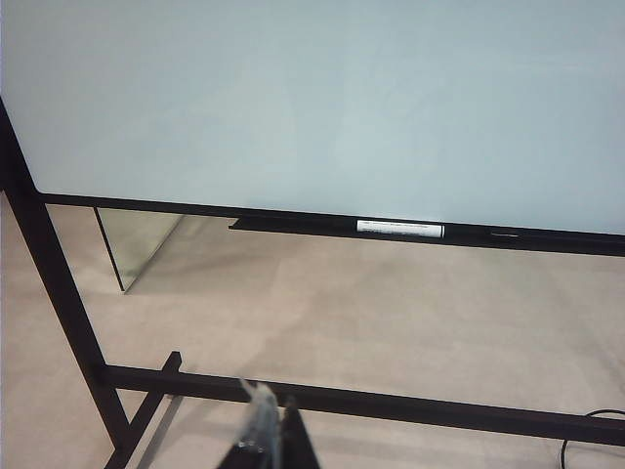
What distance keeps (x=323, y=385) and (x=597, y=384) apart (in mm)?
717

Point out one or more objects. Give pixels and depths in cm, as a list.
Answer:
- whiteboard (342, 99): 49.8 cm

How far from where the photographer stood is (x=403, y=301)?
147.4 centimetres

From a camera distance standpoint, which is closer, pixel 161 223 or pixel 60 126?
pixel 60 126

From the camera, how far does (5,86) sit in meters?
0.56

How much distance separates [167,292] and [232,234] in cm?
41.2

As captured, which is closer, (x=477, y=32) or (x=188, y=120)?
(x=477, y=32)

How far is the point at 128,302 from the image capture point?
151.5 centimetres

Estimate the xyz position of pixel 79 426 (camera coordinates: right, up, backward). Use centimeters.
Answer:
(-60.0, -47.5, -110.7)

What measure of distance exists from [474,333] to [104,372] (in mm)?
1006

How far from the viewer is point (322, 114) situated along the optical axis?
51.1cm

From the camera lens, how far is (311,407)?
77.6 cm

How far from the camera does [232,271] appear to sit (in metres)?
1.65

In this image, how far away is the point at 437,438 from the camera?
1.05 m

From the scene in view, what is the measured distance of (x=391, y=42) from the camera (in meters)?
0.46

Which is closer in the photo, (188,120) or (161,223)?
(188,120)

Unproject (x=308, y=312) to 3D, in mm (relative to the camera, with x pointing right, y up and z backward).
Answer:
(-41, -249, -1440)

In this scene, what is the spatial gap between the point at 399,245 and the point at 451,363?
1.998ft
